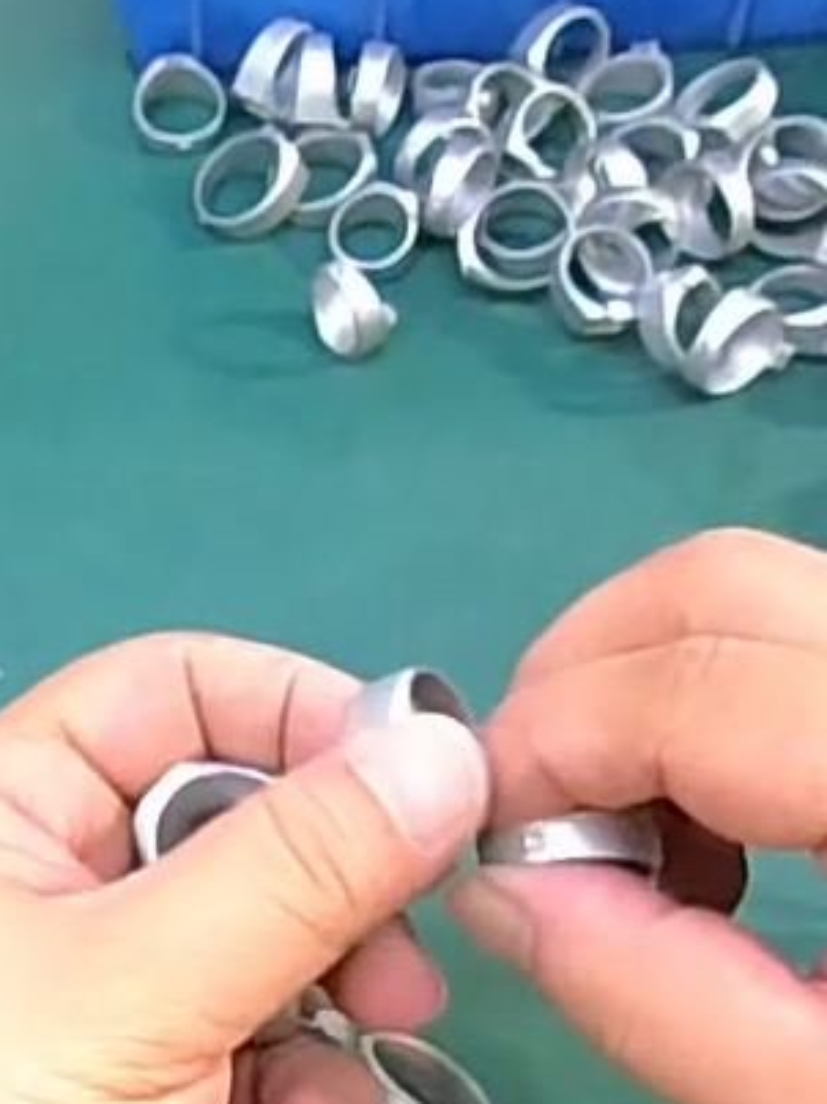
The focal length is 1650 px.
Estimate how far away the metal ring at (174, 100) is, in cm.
42.4
